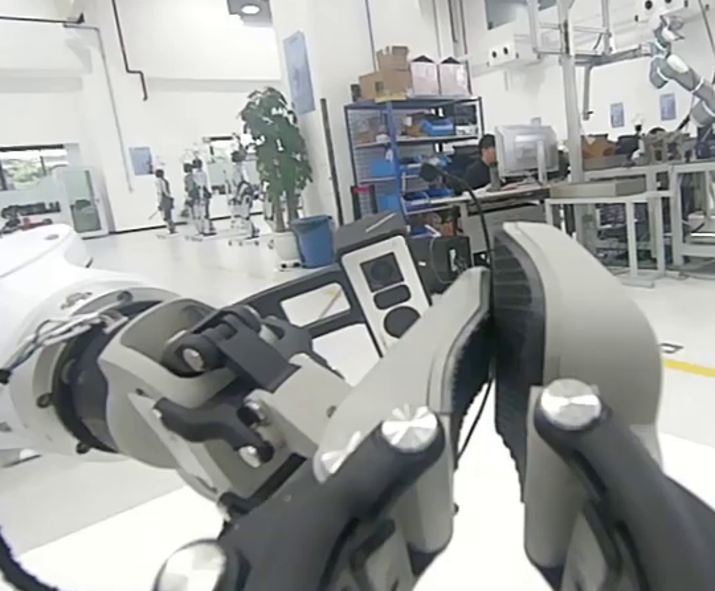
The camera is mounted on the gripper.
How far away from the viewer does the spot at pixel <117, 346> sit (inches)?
9
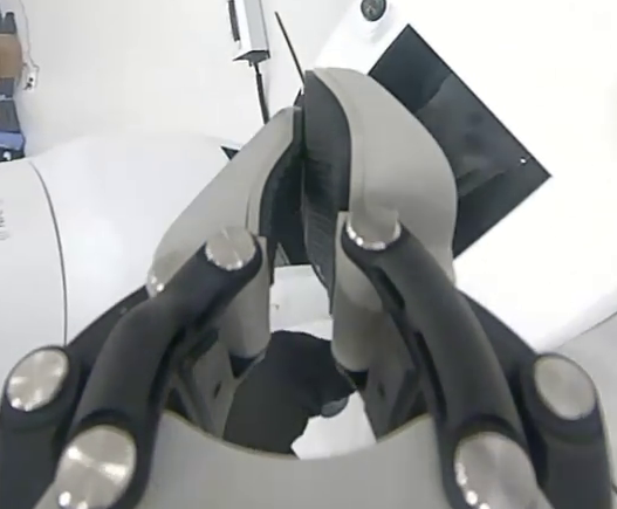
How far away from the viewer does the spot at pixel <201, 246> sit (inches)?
4
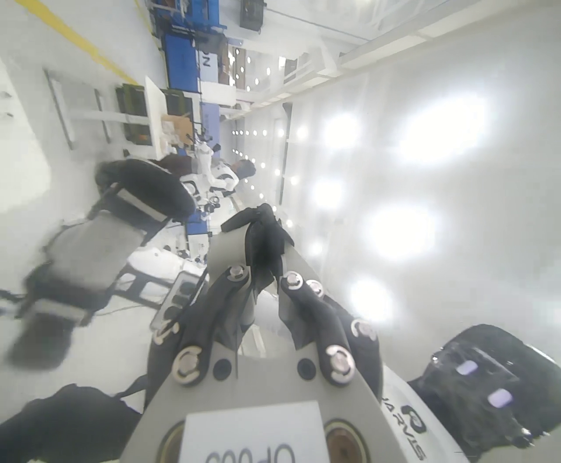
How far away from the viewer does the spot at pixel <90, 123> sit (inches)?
69
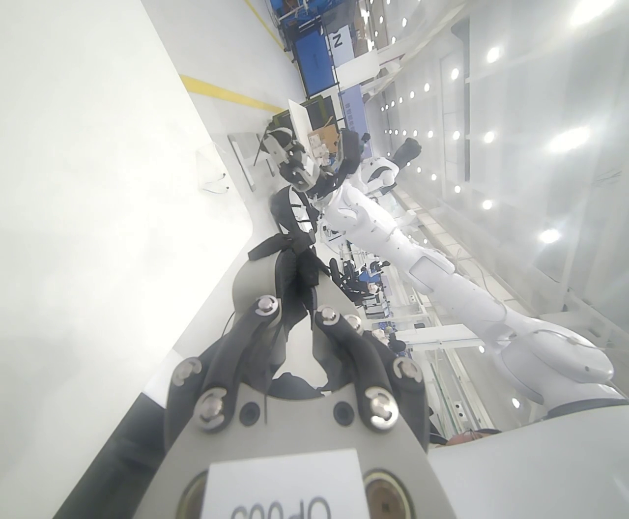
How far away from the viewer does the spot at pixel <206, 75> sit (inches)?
68
